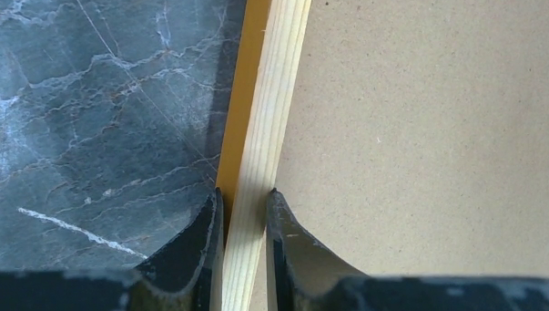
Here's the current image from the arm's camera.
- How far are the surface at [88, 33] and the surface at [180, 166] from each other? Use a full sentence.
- The surface at [180, 166] lies at a distance from the surface at [88, 33] of about 5.5 cm.
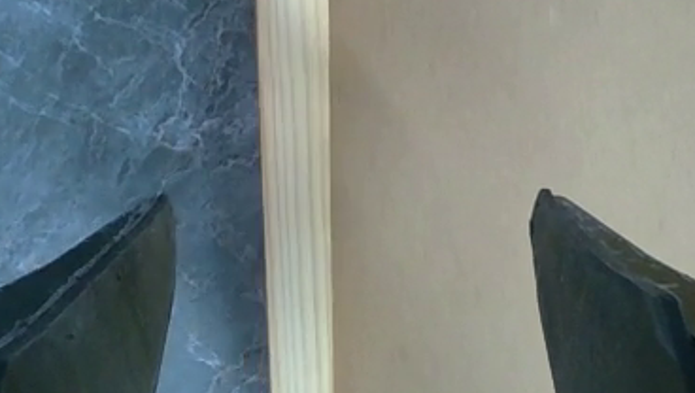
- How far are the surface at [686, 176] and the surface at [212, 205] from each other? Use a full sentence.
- The surface at [212, 205] lies at a distance from the surface at [686, 176] of about 12.4 cm.
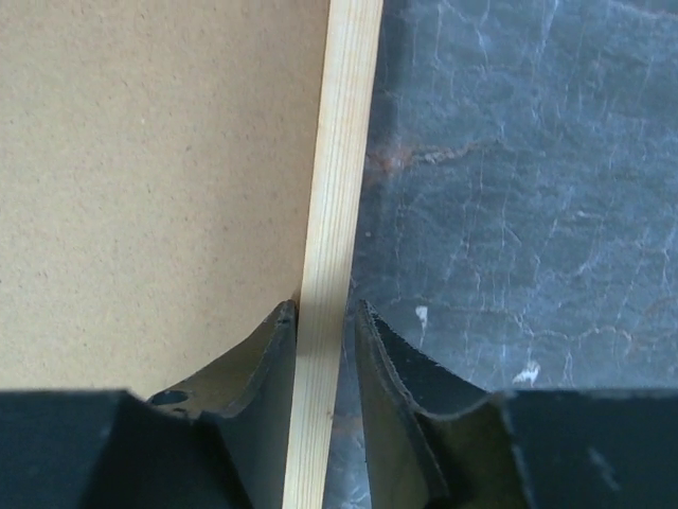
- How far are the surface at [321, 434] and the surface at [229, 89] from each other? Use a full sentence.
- The surface at [229, 89] lies at a distance from the surface at [321, 434] of about 11.8 cm.
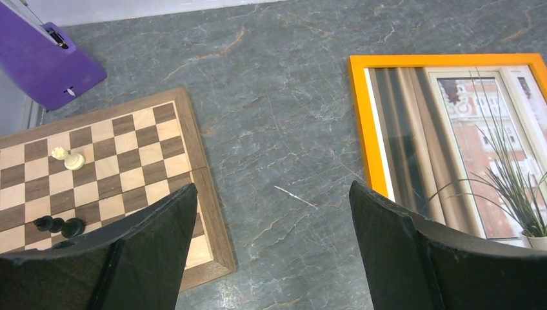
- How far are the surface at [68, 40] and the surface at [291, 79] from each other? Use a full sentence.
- The surface at [291, 79] lies at a distance from the surface at [68, 40] of about 34.8 cm.
